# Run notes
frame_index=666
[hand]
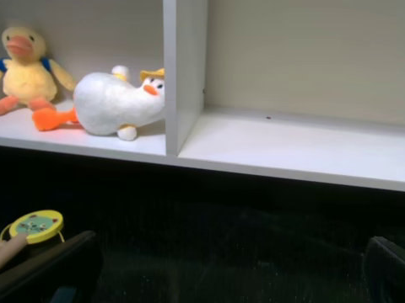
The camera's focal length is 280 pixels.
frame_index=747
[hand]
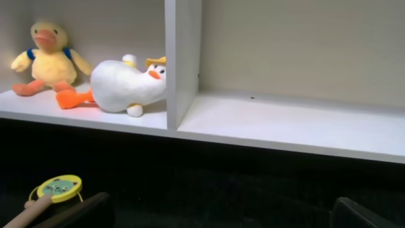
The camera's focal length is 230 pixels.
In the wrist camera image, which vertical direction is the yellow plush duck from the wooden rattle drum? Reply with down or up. up
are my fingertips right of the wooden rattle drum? yes
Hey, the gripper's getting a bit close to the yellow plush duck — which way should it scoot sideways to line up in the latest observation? left
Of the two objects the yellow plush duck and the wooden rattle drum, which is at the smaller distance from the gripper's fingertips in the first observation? the wooden rattle drum
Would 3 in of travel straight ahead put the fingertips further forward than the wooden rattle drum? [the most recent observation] no
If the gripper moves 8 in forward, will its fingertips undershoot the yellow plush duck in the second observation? yes
